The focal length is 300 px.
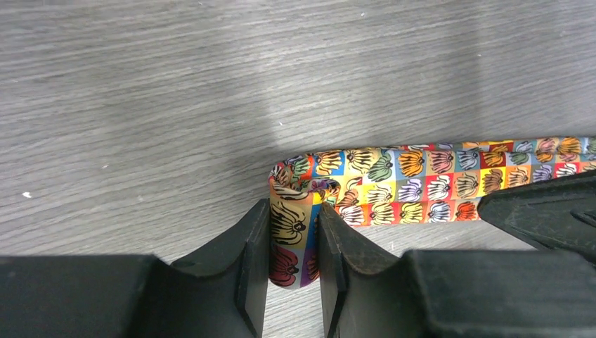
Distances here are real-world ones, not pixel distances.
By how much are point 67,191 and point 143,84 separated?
0.211ft

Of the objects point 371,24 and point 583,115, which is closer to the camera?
point 371,24

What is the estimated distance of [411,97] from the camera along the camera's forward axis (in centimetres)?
19.1

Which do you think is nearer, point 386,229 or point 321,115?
point 321,115

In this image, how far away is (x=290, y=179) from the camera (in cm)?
15.4

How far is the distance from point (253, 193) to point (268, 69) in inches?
2.74

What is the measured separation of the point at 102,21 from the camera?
0.14 m

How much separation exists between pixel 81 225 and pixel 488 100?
260 mm

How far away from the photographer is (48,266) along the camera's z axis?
3.3 cm

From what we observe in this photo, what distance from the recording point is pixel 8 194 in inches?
5.60

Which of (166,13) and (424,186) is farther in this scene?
(424,186)

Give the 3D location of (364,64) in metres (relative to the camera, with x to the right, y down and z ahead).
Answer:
(0.039, -0.062, 0.178)

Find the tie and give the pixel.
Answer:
(422, 184)

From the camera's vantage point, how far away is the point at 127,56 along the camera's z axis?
14.4cm

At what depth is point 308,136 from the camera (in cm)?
17.7

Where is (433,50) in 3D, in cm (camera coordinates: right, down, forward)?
(8.5, -7.4, 18.9)

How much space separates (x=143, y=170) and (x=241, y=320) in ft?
0.37

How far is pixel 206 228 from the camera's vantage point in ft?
0.56
